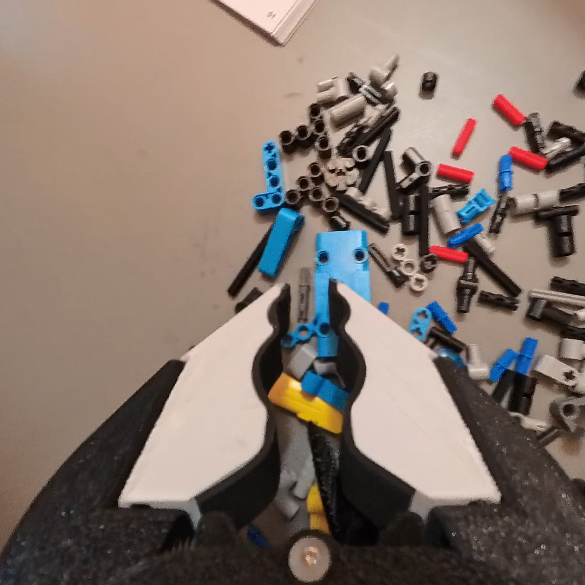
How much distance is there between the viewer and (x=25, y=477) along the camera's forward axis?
18.7cm

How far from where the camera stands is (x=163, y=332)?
0.184m

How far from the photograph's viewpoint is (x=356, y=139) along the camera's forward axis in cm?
17.6

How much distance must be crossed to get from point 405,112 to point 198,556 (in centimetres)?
18.7

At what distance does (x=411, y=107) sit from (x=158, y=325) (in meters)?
0.159

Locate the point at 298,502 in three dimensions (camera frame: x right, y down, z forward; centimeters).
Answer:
(0.3, 9.6, 15.9)

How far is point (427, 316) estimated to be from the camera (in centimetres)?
15.8

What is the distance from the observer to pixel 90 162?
0.670 feet

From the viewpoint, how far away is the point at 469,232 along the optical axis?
0.520ft

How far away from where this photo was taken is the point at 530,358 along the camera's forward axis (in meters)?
0.147

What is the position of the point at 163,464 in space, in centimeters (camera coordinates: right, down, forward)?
(-2.4, 3.2, 6.8)

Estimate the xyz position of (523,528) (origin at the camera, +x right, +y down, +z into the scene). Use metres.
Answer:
(0.037, 0.038, 0.053)

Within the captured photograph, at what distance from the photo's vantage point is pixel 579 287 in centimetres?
14.8

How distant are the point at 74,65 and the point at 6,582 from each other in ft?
0.781

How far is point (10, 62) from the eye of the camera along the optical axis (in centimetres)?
22.1
